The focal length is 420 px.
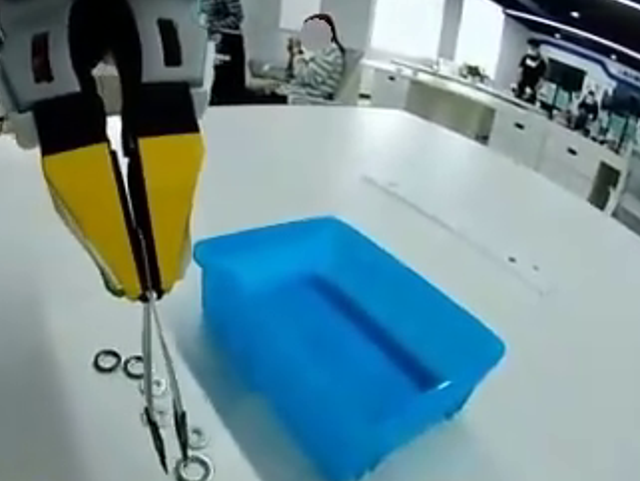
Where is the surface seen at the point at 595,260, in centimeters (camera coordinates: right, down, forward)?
(42.2, 1.1, 54.3)

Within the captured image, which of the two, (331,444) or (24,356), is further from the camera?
(24,356)

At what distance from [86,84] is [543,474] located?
0.994ft

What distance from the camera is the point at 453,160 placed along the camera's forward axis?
0.809m

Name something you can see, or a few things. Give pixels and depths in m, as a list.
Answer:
- tray (449,356): 0.252 m

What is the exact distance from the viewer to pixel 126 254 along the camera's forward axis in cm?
10.8

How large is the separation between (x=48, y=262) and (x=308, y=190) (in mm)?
307

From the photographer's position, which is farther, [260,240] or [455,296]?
[455,296]

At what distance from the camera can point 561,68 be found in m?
4.146

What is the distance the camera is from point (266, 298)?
0.992ft

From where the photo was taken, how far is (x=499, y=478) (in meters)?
0.201

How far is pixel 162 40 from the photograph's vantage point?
0.437 feet

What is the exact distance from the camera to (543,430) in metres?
0.239

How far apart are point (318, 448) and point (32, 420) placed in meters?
0.154

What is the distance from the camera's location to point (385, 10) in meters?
4.636

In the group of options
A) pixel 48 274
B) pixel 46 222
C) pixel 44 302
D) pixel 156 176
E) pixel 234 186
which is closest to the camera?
pixel 156 176

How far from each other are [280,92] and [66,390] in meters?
2.348

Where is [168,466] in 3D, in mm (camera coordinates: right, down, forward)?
(-70, 106, 170)
